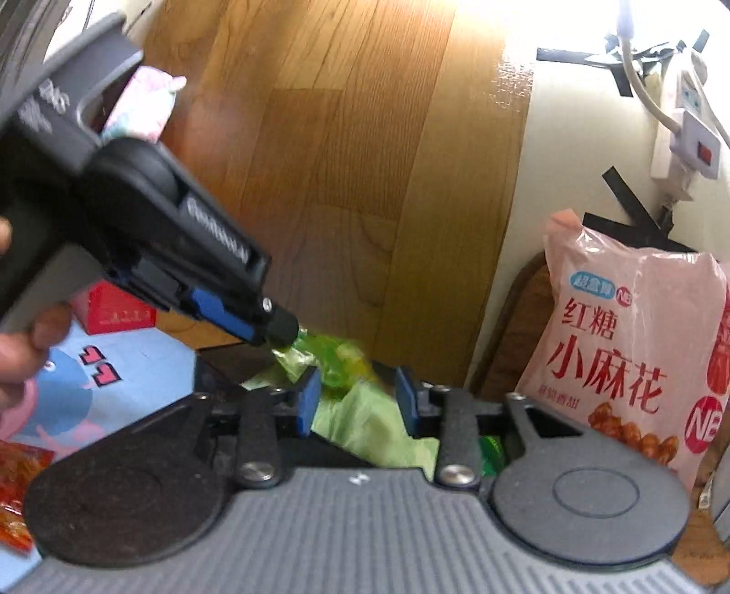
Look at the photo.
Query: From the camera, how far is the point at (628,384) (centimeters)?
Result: 16.6
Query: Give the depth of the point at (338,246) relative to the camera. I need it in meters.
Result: 0.311
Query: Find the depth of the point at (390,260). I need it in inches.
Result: 11.6
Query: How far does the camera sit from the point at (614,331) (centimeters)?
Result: 18.1
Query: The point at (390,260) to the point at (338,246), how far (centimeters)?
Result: 5.1
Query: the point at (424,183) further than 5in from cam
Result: Yep.
